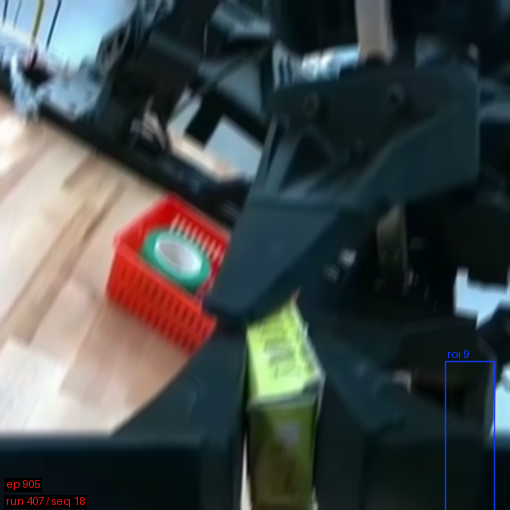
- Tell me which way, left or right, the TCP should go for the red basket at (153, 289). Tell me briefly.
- Easy: left.
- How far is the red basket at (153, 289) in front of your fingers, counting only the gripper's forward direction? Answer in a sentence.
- I'd say 9.5 inches.
